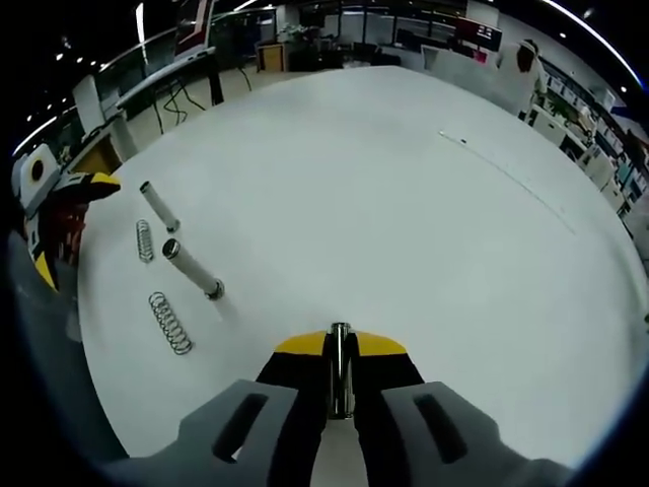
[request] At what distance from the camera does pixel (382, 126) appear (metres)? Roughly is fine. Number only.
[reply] 0.29
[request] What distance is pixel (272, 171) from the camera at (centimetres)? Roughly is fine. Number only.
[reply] 22
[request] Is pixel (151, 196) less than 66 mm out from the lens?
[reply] No
